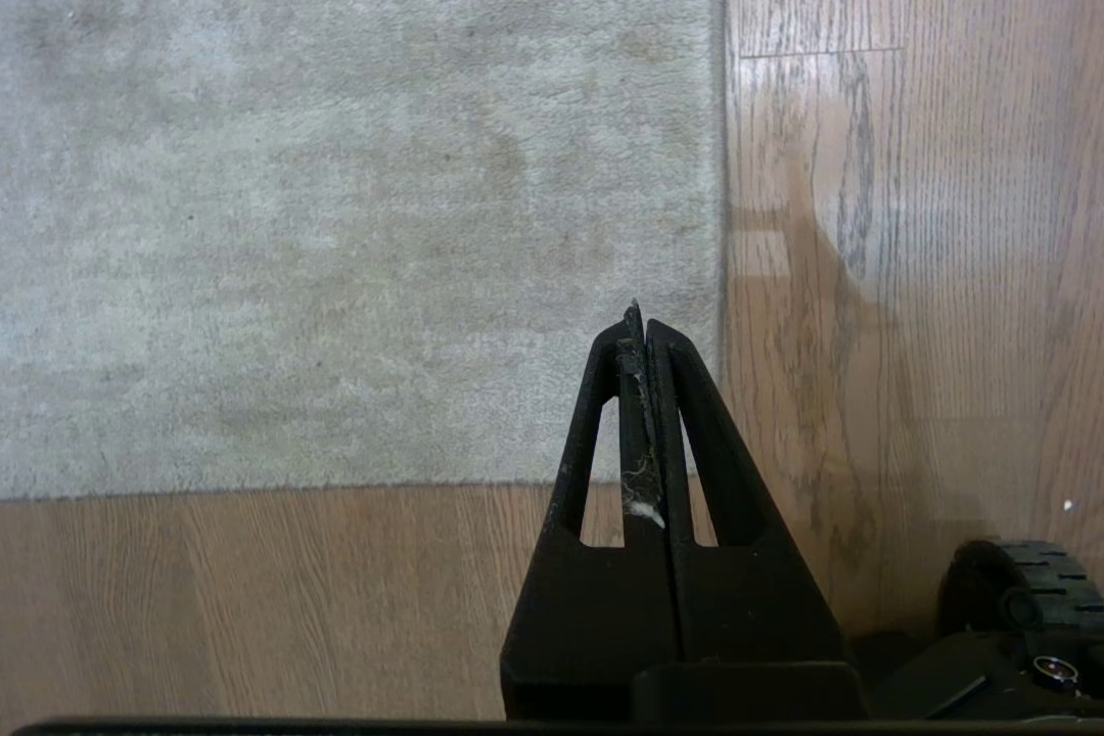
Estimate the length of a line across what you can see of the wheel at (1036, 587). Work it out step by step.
Physical span ≈ 12.3 cm
Edges: (940, 588), (1095, 587)
Apparent span = √((1095 − 940)² + (588 − 587)²) = 155 px
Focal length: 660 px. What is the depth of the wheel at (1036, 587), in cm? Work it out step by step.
Distance from the camera = focal length × physical span ÷ apparent span = 660 × 12.3 ÷ 155 = 52.4 cm
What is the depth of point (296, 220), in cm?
54.1
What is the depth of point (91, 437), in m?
0.590
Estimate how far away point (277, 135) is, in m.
0.528
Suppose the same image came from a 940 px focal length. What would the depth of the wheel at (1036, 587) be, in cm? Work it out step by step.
Distance from the camera = focal length × physical span ÷ apparent span = 940 × 12.3 ÷ 155 = 74.6 cm
